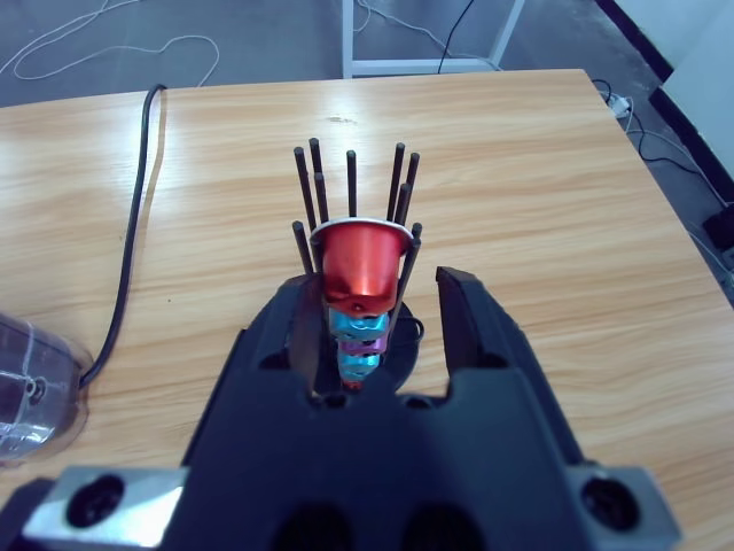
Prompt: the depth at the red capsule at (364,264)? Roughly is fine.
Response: Roughly 10 cm.

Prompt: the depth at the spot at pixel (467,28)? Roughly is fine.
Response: Maybe 191 cm.

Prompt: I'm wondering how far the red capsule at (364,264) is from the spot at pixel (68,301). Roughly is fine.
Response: Around 34 cm.

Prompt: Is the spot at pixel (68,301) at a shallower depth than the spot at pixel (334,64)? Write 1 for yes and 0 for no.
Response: 1

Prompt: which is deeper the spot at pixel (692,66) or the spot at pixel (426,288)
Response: The spot at pixel (692,66) is further.

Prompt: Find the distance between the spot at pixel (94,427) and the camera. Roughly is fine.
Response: Depth: 26 cm.

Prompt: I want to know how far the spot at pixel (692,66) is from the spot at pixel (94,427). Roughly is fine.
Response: 234 cm or so.

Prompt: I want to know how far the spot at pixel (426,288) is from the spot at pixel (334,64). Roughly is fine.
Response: It comes to 178 cm.

